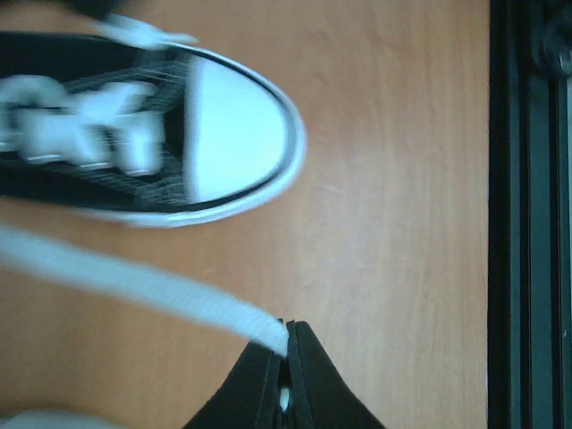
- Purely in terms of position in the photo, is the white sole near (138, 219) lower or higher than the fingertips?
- Higher.
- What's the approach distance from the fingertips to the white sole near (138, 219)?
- Approximately 7.3 cm.
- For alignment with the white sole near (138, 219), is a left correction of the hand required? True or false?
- True.
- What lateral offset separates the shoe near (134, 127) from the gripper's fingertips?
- Left by 6.1 cm.
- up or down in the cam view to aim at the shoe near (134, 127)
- Up.
